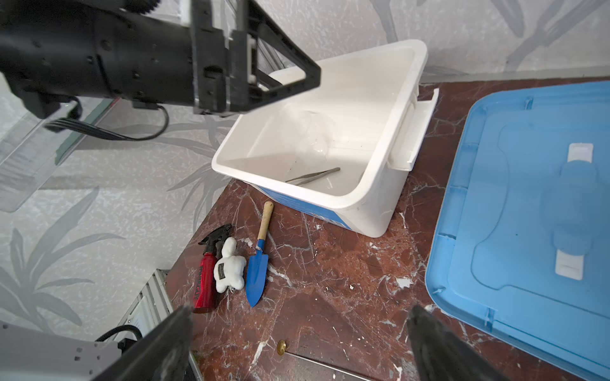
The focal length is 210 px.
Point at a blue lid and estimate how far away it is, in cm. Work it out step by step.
Position in the image: (518, 274)
Edges: (517, 90), (517, 347)
Span in the image = 347 - 90 = 257 px
Real span: about 33.4 cm
Distance = focal length * real span / span in the image = 210 * 33.4 / 257 = 27.3 cm
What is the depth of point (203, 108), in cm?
15.6
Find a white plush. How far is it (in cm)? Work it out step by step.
Position in the image: (233, 262)
Edges: (216, 264), (245, 266)
Span in the image = sqrt((245 - 216)^2 + (266 - 264)^2) = 29 px
Real span: about 6.3 cm
Distance = focal length * real span / span in the image = 210 * 6.3 / 29 = 45.6 cm
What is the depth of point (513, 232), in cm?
26.8
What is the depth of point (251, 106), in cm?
15.2
